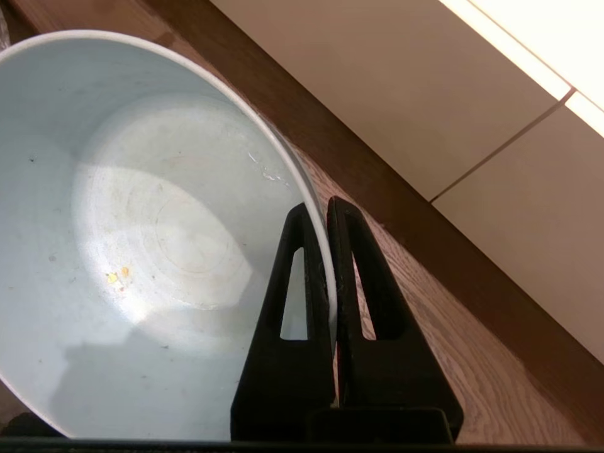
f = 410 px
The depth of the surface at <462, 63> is 38.7 centimetres.
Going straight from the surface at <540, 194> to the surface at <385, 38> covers 23.4 centimetres.
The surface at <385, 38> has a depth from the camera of 43.9 centimetres.
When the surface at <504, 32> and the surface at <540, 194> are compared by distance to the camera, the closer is the surface at <504, 32>.
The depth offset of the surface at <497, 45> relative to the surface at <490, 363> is -34.7 centimetres.
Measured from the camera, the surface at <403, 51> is 43.3 centimetres away.
